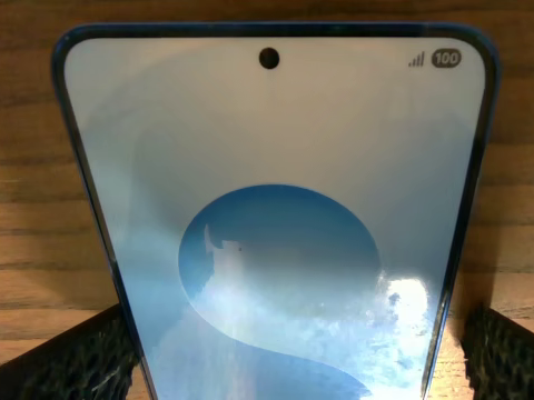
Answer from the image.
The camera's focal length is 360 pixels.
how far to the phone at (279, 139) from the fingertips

Something like 5 centimeters.

